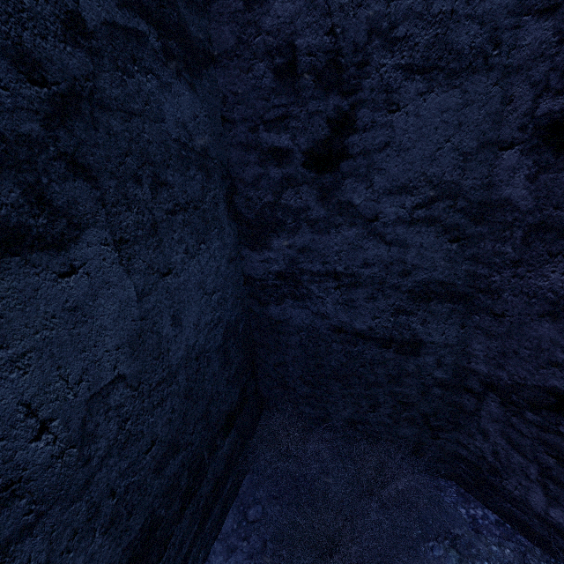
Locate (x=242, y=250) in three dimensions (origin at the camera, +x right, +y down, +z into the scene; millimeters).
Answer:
(-360, -287, 2586)

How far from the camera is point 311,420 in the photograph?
296 cm

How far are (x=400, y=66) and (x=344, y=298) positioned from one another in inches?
64.6

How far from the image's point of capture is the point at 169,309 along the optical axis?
68.1 inches

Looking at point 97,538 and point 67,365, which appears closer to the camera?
point 67,365

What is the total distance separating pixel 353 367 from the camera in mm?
2584

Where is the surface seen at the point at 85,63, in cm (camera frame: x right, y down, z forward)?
(-85, -95, 122)

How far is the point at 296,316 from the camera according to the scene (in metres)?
2.62

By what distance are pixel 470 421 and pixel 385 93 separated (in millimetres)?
2586

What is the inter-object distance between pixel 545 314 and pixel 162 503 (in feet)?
8.54

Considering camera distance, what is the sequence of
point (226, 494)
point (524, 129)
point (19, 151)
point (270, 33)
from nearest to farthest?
point (19, 151)
point (524, 129)
point (270, 33)
point (226, 494)

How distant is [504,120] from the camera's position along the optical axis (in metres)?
1.70

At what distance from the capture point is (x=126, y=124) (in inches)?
55.9

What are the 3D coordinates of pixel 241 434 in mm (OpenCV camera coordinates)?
(-379, 1445, 2666)

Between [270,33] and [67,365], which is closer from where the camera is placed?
[67,365]

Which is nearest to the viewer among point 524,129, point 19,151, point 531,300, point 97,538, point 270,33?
point 19,151

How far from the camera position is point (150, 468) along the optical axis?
1.60 m

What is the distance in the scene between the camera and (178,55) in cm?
177

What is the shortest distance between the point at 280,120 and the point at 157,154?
996mm

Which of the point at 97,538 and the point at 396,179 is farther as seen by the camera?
the point at 396,179

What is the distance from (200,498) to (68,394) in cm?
145

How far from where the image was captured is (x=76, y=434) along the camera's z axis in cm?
121

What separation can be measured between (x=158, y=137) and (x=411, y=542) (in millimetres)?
3274
